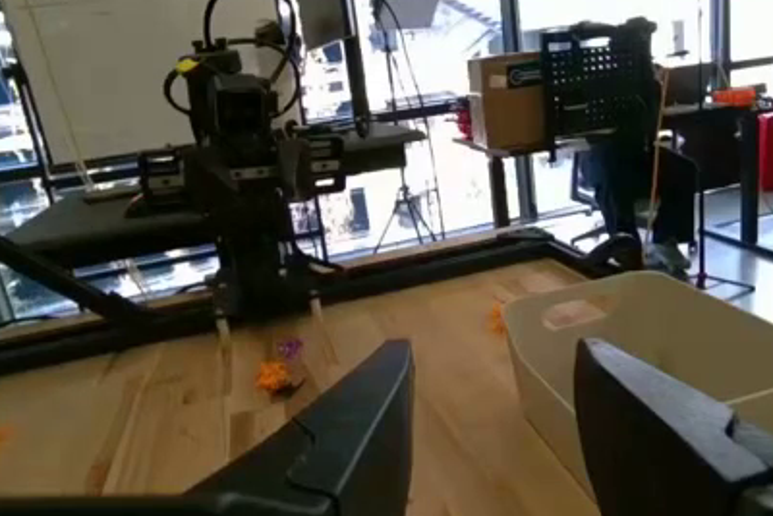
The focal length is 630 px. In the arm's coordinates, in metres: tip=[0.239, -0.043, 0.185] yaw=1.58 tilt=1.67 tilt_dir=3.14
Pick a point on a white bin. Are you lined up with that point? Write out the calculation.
White bin: at (712, 344)
Spot straight below the gripper: below the picture
Error right in the picture ≈ 0.162 m
Error up in the picture ≈ 0.308 m
Picture right, in the arm's axes = (cos(yaw), sin(yaw)) = (cos(1.58), sin(1.58)) = (-0.009, 1.000)
Picture up, in the arm's axes = (-sin(yaw), cos(yaw)) = (-1.000, -0.009)
Move = error right × picture right + error up × picture up = 0.162 × (-0.009, 1.000) + 0.308 × (-1.000, -0.009) = (-0.309, 0.159) m
New position = tip + move = (0.239, -0.043) + (-0.309, 0.159) = (-0.070, 0.116) m
Distance to move = √((-0.309)² + 0.159²) = 0.348 m
Lined up (within 0.02 m)? 0.348 ≥ 0.02, so no
